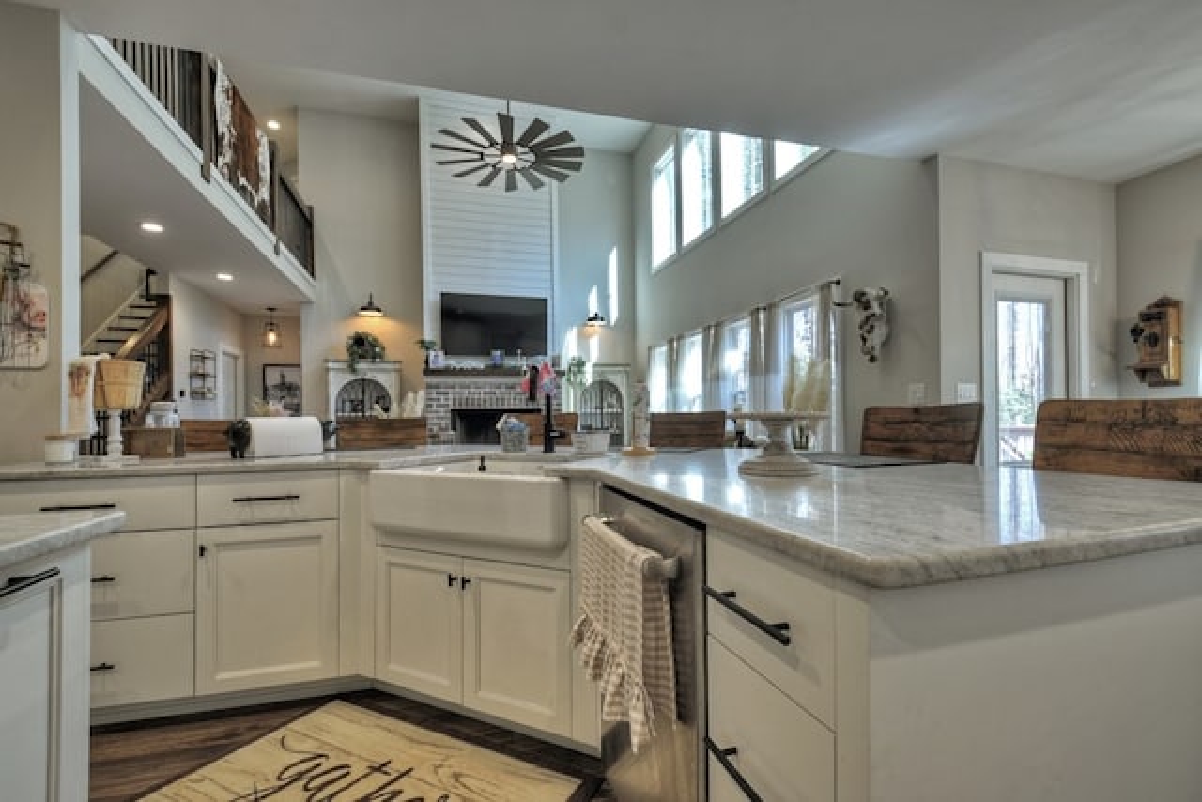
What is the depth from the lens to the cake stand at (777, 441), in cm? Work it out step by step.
Opposite edges: (731, 415), (826, 415)
True size across the line of sight ≈ 22.7 cm
Size in pixels = 826 − 731 = 95 px
Focal length ≈ 560 px
Distance = focal length × true size ÷ size in pixels = 560 × 22.7 ÷ 95 = 133.8 cm
